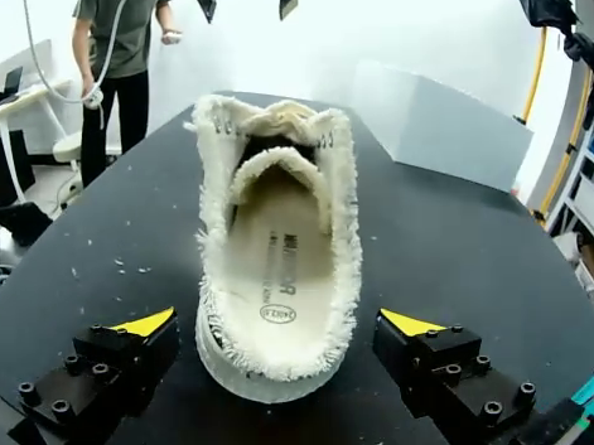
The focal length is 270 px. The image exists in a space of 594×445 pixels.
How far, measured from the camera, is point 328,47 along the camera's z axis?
1.29 metres

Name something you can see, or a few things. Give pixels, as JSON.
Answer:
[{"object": "insole", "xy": [279, 265]}]

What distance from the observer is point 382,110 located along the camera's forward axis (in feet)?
1.47

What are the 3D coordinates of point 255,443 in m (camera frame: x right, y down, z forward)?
(-0.017, 0.098, 0.087)

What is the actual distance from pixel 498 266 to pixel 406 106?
25.8 centimetres

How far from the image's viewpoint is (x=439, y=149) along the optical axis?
1.215 feet

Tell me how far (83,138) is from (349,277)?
1.40 meters

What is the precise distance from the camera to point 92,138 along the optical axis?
3.120 feet

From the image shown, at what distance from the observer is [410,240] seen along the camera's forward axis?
0.748 feet

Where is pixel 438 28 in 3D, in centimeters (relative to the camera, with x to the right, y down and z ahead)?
(87.5, -116.3, 112.3)

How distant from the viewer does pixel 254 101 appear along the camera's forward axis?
0.57 m

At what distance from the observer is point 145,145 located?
31.0 cm

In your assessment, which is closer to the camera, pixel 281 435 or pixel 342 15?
pixel 281 435

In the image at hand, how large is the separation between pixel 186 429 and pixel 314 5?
1.71m

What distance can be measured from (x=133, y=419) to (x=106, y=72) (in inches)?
53.91

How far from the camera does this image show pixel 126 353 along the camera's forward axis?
6.1 centimetres

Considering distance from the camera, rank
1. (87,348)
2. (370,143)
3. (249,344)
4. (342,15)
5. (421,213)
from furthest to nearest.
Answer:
(342,15), (370,143), (421,213), (249,344), (87,348)

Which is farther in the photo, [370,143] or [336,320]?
[370,143]
